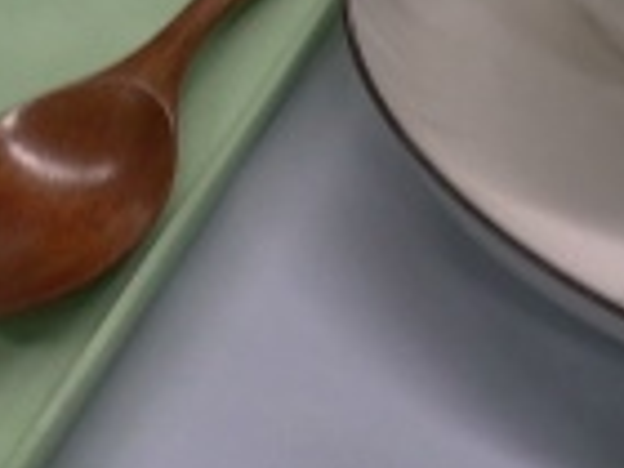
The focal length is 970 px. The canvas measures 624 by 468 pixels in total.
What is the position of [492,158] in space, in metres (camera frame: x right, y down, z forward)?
(0.035, -0.015, 0.191)

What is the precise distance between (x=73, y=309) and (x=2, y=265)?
16mm

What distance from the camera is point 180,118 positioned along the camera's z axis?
0.21 meters

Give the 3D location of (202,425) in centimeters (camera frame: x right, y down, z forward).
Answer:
(-1.9, 3.3, 16.4)

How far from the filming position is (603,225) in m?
0.18

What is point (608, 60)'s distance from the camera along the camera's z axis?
0.697ft

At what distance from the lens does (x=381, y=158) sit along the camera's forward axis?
20.3 cm

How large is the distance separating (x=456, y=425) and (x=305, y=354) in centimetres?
3.0

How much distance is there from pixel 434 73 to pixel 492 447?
0.263 feet

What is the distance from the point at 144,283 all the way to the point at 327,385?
3.7 cm

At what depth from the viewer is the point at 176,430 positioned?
16.4cm

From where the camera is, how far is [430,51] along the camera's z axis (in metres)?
0.20

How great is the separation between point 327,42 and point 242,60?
20mm

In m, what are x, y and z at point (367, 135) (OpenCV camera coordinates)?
(0.012, -0.021, 0.207)

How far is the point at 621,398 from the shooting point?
167 millimetres

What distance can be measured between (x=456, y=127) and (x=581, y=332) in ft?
0.16

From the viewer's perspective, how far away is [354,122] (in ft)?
0.69

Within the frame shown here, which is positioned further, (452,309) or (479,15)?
(479,15)

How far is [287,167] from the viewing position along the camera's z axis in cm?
20.2
